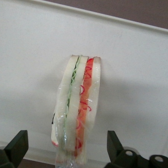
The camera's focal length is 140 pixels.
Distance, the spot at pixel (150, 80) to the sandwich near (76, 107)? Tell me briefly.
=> Roughly 13.8cm.
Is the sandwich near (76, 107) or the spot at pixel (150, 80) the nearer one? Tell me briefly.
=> It looks like the sandwich near (76, 107) is nearer.
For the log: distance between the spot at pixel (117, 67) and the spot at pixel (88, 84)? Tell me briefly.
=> approx 7.7cm
